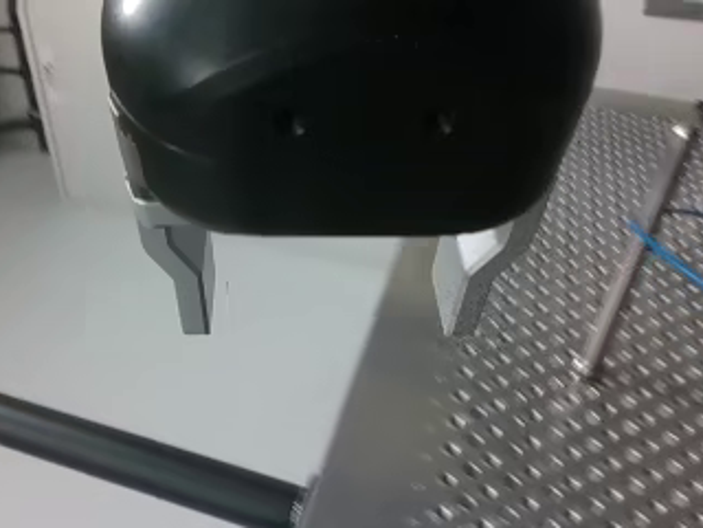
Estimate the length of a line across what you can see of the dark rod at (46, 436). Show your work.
True span ≈ 2.8 cm
Endpoints: (40, 457), (55, 411)
Apparent span = √((55 − 40)² + (457 − 411)²) = 48 px
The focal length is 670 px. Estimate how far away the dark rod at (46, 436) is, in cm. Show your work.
Distance from the camera = focal length × true span ÷ apparent span = 670 × 2.8 ÷ 48 = 39.1 cm
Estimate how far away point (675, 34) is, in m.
1.085
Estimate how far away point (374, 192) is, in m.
0.090
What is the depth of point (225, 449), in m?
1.171
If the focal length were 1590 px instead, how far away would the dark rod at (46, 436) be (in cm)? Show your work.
Distance from the camera = focal length × true span ÷ apparent span = 1590 × 2.8 ÷ 48 = 92.8 cm
